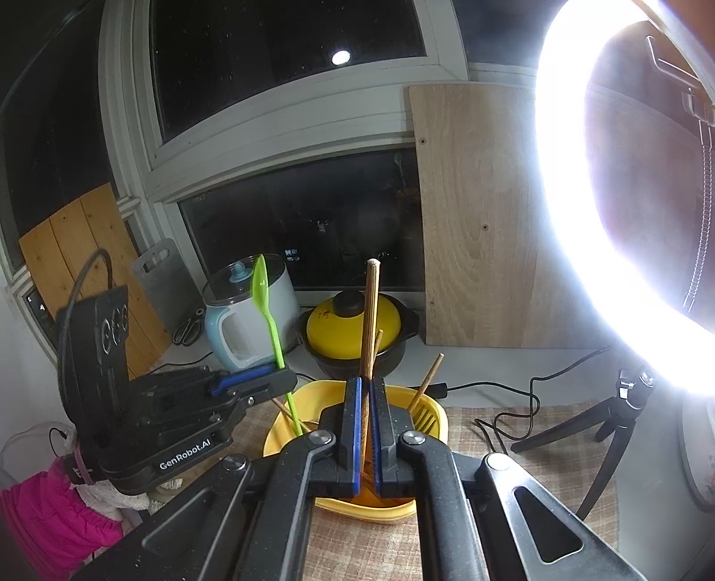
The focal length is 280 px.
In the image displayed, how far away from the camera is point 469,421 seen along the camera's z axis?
1.092 ft

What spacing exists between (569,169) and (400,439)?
0.402 metres

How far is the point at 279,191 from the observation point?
50.3cm

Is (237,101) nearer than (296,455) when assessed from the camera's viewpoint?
No

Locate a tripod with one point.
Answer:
(607, 429)

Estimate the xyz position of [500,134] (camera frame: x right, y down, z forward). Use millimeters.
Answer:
(183, -229, 270)

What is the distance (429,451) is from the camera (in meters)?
0.071

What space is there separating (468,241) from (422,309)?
0.197 metres

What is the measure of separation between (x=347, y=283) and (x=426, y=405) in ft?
1.365

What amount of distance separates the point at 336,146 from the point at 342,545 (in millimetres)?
551

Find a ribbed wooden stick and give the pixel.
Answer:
(371, 309)

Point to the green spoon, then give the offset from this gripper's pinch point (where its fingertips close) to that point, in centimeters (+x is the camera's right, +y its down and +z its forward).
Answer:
(263, 291), offset (-6.0, -4.8, 3.3)

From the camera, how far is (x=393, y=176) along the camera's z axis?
0.436m

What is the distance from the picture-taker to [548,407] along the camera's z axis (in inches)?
12.36

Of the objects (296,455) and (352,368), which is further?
(352,368)

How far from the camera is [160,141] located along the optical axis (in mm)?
421

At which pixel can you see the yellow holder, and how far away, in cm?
[308, 393], 24.9 cm

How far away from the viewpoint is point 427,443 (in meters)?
0.075

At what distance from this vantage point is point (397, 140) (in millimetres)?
358

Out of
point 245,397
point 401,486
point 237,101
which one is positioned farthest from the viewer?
point 237,101

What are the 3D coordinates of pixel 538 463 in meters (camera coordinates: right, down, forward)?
(0.226, 0.194, 0.254)
